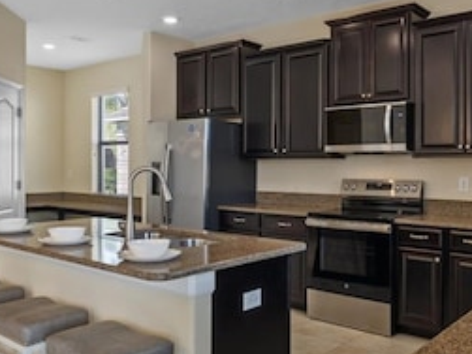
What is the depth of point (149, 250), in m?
2.147
